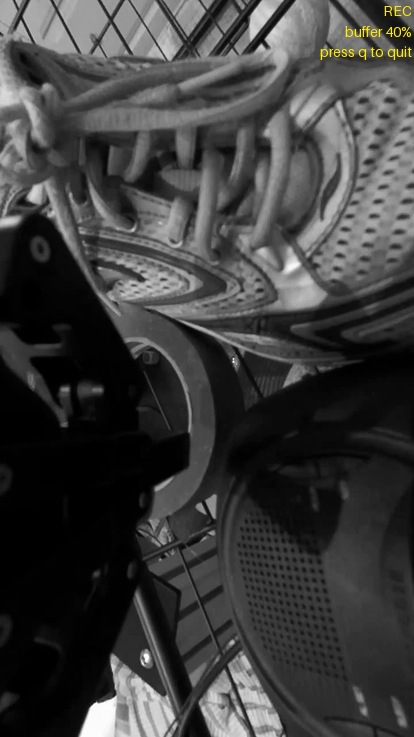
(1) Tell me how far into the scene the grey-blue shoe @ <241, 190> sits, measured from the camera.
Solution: About 0.137 meters.
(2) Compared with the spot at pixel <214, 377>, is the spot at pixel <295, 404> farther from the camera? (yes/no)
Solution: No.
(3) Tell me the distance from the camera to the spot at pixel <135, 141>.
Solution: About 0.131 meters.
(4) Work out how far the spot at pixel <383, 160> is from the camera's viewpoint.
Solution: About 0.116 meters.
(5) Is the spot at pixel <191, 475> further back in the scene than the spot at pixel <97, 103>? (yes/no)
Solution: Yes.
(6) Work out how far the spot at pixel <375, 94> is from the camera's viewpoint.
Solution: About 0.116 meters.
